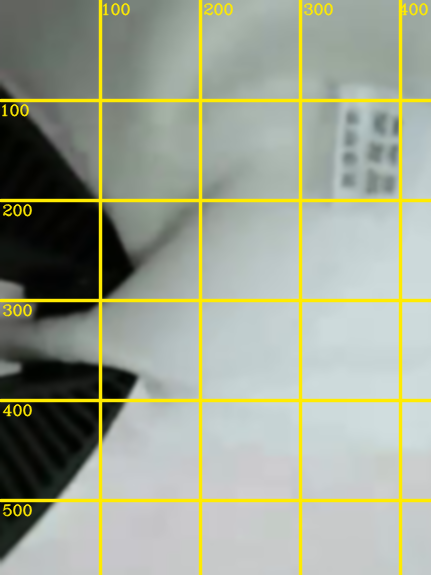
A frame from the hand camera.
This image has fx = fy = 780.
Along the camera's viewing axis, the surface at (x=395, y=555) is 20 cm out.
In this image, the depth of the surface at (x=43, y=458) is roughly 11 cm.
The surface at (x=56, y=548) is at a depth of 23 cm.
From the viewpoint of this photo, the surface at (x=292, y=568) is 21 cm away.
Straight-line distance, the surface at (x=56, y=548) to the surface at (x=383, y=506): 10 cm.
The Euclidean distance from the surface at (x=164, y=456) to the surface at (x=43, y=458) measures 12 cm.
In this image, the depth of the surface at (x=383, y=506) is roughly 20 cm.
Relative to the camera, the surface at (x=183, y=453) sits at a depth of 22 cm.
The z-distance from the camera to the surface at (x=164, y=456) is 22 cm.
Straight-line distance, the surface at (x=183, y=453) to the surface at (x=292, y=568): 4 cm.
